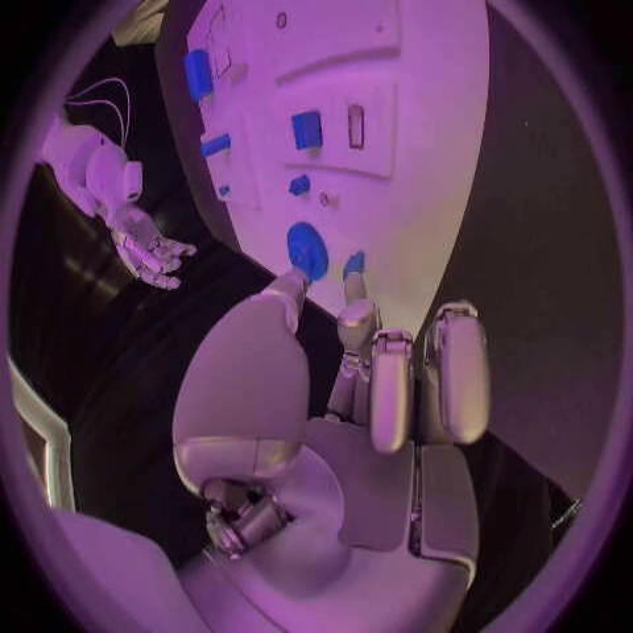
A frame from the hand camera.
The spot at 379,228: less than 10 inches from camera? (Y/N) Y
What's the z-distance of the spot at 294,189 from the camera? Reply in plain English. The distance between the lens and the spot at 294,189 is 6 inches.
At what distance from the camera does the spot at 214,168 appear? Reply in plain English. The spot at 214,168 is at a depth of 9 inches.
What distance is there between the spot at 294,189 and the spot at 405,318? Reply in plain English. The Euclidean distance from the spot at 294,189 to the spot at 405,318 measures 6 inches.
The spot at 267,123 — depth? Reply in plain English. The spot at 267,123 is at a depth of 5 inches.
